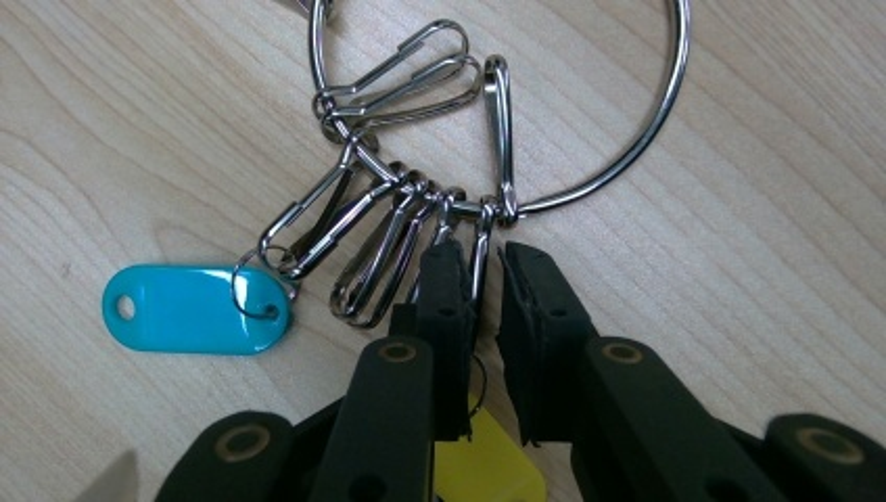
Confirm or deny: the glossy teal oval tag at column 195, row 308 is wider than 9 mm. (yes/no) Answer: Yes
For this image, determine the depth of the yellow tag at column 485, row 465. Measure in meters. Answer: 0.110 m
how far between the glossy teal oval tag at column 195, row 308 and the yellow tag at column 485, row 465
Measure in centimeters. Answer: 7.9 cm
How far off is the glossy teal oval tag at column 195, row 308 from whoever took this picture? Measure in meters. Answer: 0.107 m
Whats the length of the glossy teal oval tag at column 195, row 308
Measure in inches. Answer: 1.8 in
